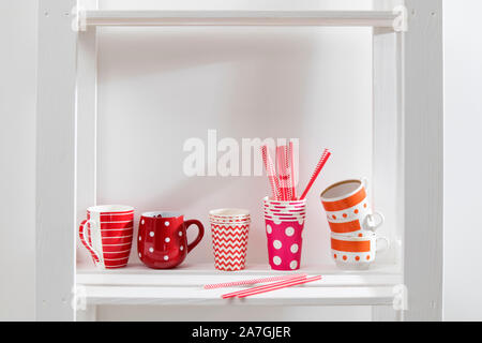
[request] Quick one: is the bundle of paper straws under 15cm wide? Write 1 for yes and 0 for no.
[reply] 1
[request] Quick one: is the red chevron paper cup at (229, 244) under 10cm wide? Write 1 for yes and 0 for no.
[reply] 1
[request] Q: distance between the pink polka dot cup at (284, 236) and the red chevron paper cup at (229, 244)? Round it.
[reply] About 10cm
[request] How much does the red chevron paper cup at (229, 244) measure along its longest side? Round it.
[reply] About 11cm
